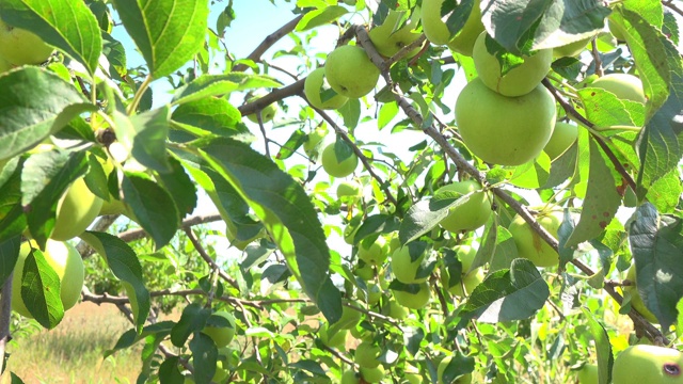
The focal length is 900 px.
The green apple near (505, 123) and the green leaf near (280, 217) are 0.203 metres apart.
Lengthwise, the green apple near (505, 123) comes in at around 0.061 metres.
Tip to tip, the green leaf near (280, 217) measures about 0.100 metres.
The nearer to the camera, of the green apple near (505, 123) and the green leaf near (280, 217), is the green leaf.
